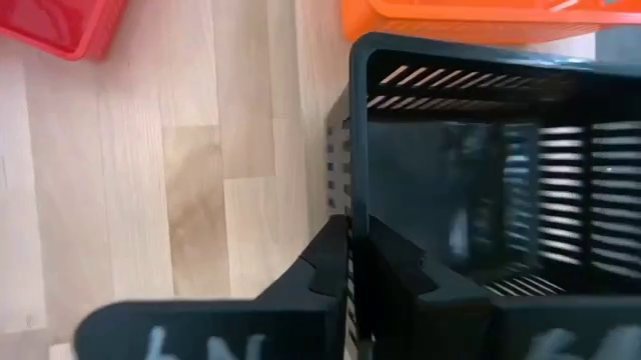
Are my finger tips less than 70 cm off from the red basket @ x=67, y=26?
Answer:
yes
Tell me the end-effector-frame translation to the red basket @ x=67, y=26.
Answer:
20.3 cm left, 8.0 cm up, 17.7 cm forward
